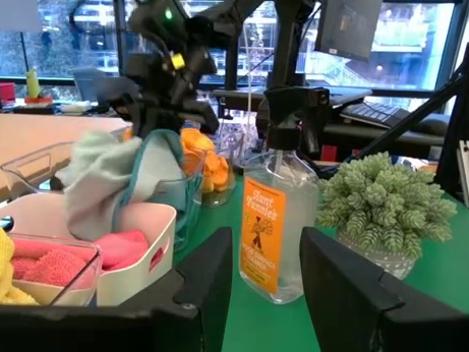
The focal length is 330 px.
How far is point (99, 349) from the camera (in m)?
0.036
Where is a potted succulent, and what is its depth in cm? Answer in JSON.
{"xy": [385, 208], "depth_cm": 33.5}
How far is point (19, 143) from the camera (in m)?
0.890
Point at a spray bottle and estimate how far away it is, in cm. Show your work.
Position in the image: (281, 191)
Endpoints: (269, 299), (291, 87)
Span in pixels = √((291 - 269)² + (299 - 87)²) = 213 px
True span ≈ 21.9 cm
Depth = focal length · true span / span in pixels = 330 · 21.9 / 213 = 33.9 cm
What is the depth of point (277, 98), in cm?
30.9
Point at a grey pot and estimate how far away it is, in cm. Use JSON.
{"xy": [394, 262], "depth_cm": 35.7}
